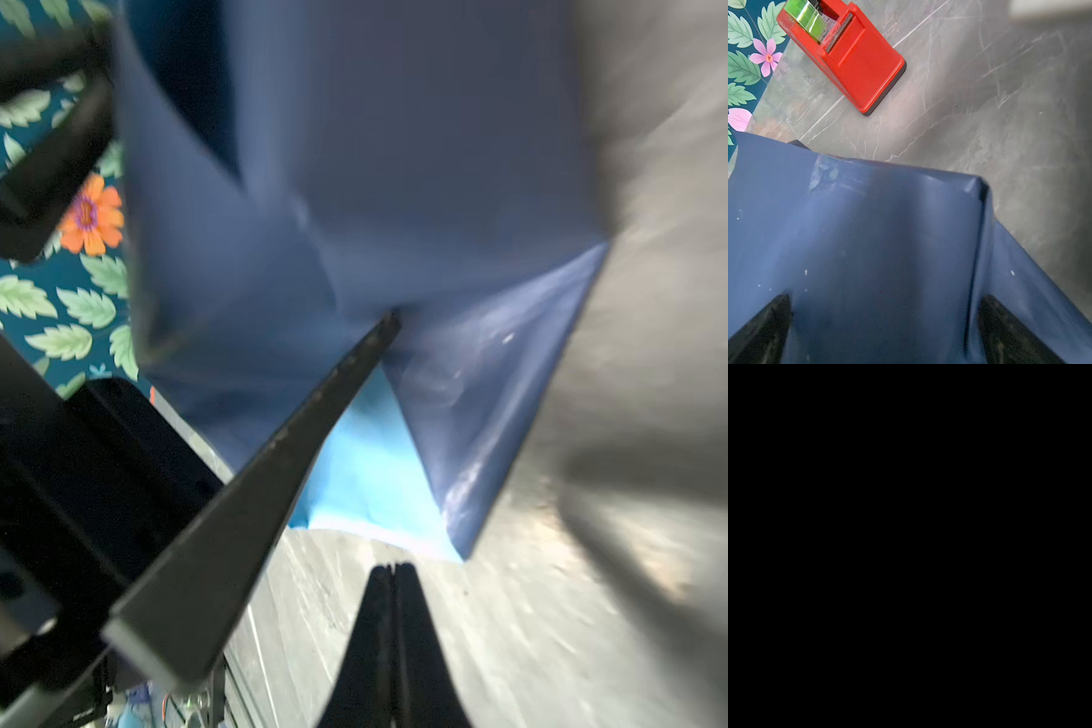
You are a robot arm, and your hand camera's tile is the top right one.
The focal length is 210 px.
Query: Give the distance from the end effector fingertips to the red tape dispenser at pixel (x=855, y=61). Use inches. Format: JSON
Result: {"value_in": 6.8}
